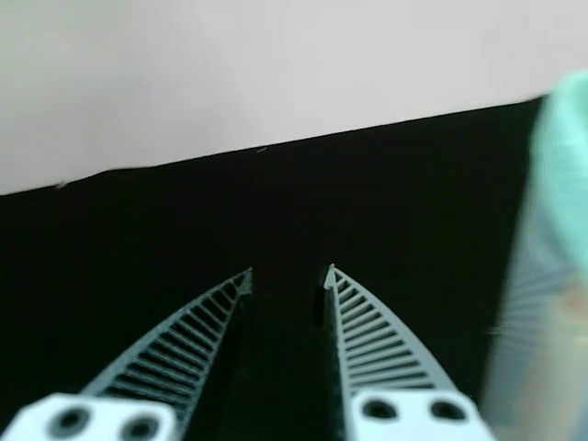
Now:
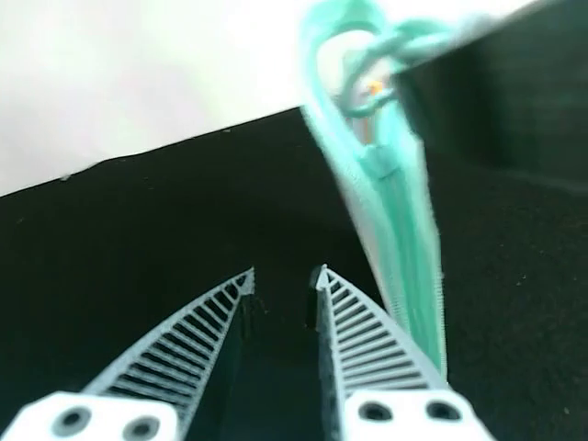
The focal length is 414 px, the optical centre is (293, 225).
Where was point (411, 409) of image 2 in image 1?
on the gripper
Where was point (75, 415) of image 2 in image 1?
on the gripper
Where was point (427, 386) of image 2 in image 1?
on the gripper
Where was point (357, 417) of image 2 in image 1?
on the gripper
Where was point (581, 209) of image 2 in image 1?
out of view
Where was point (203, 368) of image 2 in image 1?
on the gripper
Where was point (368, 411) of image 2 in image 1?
on the gripper
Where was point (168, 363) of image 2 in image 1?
on the gripper
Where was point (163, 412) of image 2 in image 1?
on the gripper
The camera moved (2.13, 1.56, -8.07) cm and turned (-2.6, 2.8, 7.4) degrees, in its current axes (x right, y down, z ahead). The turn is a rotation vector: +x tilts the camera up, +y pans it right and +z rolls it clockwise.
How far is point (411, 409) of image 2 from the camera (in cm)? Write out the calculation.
Same point in image 1: it moves with the camera, so can't triangulate
Depth by eye ~ 7.8 cm
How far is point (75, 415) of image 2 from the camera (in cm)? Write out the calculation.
Same point in image 1: it moves with the camera, so can't triangulate
Depth by eye ~ 6.8 cm
